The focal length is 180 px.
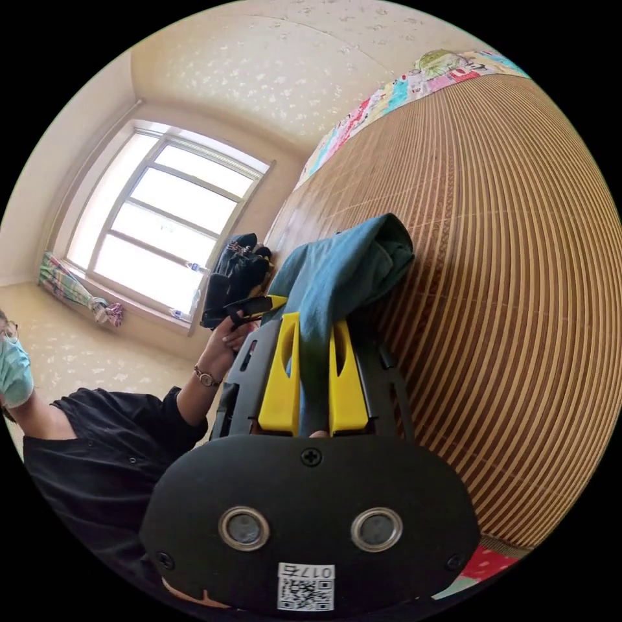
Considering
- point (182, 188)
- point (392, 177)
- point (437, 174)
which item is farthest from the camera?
point (182, 188)

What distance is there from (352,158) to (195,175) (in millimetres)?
1891

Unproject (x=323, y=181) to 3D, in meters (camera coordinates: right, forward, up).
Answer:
(0.044, 0.565, 0.506)

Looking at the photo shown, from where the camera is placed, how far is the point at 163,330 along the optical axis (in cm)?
135.6

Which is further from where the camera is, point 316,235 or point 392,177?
point 316,235

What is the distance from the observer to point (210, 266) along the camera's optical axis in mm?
1529

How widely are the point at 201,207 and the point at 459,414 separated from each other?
2.151 m

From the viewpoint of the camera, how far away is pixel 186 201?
134.6cm

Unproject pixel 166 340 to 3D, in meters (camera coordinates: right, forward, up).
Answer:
(-1.355, 1.382, -0.203)

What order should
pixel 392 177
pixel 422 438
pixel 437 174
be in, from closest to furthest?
1. pixel 422 438
2. pixel 437 174
3. pixel 392 177

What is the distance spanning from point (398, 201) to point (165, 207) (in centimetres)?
211.5

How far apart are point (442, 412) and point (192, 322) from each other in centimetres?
182.5

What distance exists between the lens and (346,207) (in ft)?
1.101

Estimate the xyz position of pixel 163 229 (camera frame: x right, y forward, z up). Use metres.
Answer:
(-1.453, 1.305, 0.876)

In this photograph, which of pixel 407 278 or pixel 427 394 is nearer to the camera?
pixel 427 394

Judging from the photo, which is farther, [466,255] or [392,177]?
[392,177]

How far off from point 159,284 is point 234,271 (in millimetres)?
1472

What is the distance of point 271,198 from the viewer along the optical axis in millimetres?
1509

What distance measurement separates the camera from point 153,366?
110.9 centimetres

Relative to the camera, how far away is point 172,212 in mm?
1307

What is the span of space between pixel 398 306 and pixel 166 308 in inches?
76.41

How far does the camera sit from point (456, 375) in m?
0.102

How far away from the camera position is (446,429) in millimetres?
92
